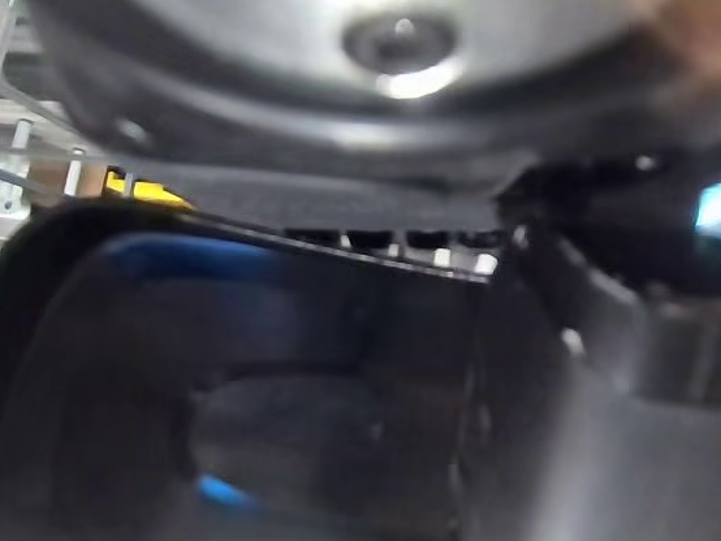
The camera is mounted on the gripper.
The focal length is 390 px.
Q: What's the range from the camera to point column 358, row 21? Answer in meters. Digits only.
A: 0.043
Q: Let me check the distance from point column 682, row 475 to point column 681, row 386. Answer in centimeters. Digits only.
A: 1.1
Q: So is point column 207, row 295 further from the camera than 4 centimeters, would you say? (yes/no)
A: yes
